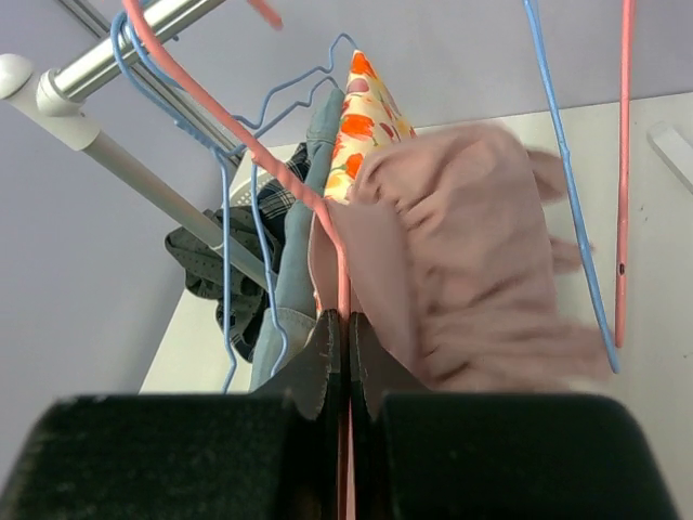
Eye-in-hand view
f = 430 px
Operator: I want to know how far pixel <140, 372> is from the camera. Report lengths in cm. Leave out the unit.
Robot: 94.6
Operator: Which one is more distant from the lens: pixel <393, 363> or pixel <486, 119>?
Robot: pixel <486, 119>
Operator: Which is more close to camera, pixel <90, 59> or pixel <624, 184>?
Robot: pixel <90, 59>
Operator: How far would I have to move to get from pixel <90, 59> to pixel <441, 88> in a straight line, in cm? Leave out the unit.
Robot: 62.5
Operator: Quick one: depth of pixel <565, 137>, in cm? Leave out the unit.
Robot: 69.6
